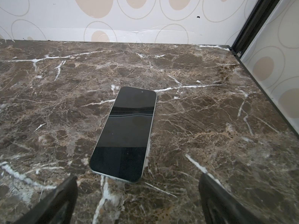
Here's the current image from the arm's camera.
lateral correction for the pale-edged phone at (125, 134): left
